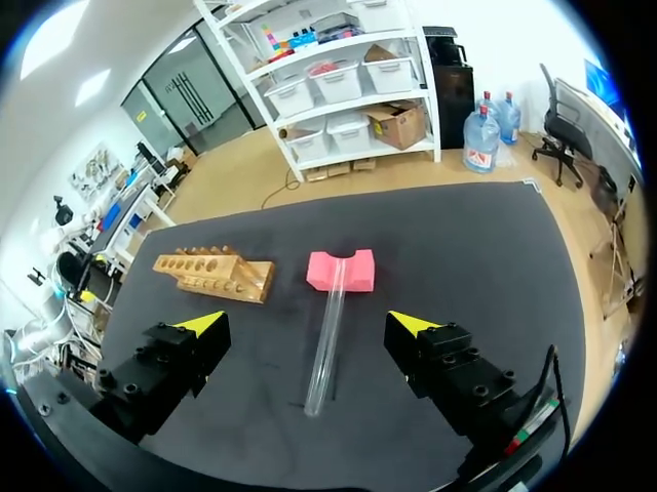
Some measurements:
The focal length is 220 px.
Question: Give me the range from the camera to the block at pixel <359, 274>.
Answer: 248 mm

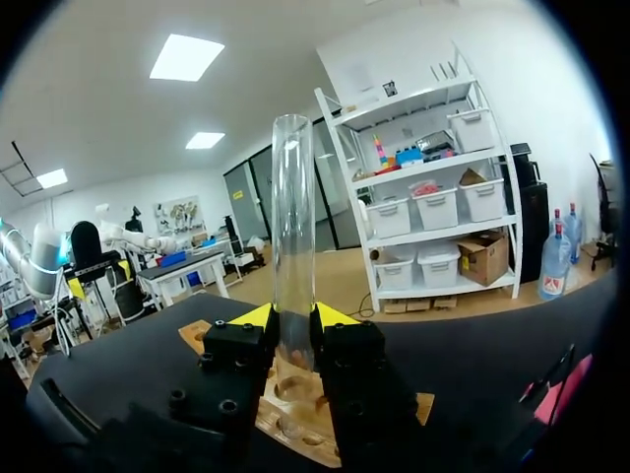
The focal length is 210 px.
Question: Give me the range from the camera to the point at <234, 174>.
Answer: 4727 mm

